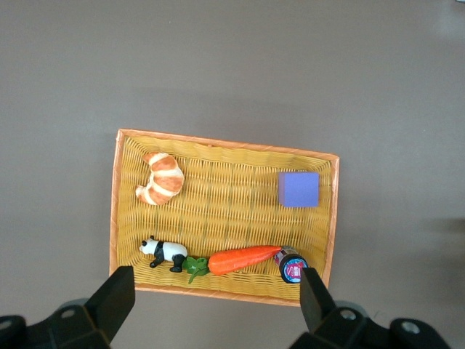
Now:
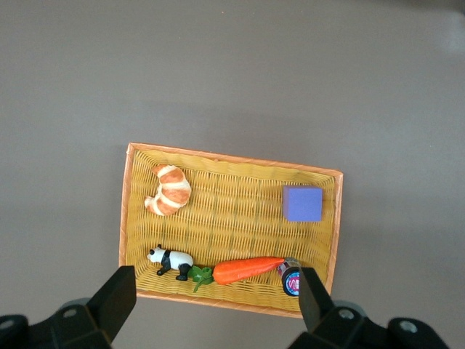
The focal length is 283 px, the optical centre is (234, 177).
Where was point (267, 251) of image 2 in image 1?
[263, 240]
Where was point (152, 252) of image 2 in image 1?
[144, 244]
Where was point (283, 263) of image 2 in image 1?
[280, 251]
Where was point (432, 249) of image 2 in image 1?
[428, 234]
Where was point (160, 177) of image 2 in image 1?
[151, 164]
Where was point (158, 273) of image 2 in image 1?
[151, 265]
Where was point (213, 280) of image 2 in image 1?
[208, 271]
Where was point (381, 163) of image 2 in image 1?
[376, 148]
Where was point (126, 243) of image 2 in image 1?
[117, 234]
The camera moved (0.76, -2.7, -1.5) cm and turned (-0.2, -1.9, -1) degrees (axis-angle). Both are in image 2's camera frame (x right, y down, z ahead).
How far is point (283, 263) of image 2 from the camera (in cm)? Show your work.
Match in image 1: (280, 251)
Lens distortion: small
Corrected for the turn = (280, 251) rotated by (0.2, 1.9, 1) degrees = (288, 251)
Shift in y = 251 - 263 = -12 px
Pixels from centre = 251 - 177 = 74 px
Depth = (focal length * move down - pixels from centre * move ahead) / shift = (283 * (-2.7) - 74 * (-1.5)) / (-12) = (-764.1 - (-111)) / (-12) = -653.1 / (-12) = 54.4 cm
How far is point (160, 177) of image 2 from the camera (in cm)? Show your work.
Match in image 1: (151, 164)
Lens distortion: small
Corrected for the turn = (151, 164) rotated by (0.2, 1.9, 1) degrees = (161, 162)
Shift in y = 162 - 177 = -15 px
Pixels from centre = 162 - 177 = -15 px
Depth = (focal length * move down - pixels from centre * move ahead) / shift = (283 * (-2.7) - (-15) * (-1.5)) / (-15) = (-764.1 - 22.5) / (-15) = -786.6 / (-15) = 52.4 cm
